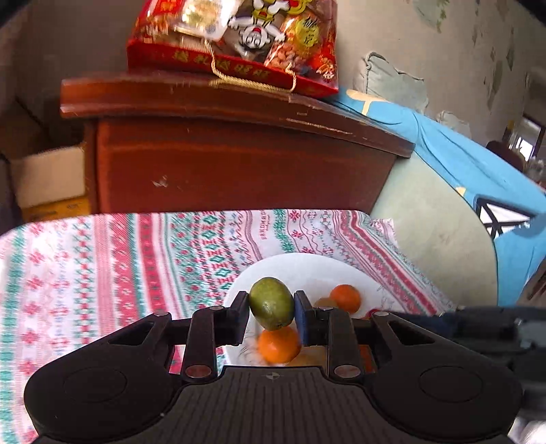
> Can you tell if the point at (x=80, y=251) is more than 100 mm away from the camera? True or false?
True
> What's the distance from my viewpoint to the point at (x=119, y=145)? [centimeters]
18.1 cm
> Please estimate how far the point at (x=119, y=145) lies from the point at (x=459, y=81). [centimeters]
152.0 cm
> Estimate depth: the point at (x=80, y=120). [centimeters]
15.2 cm
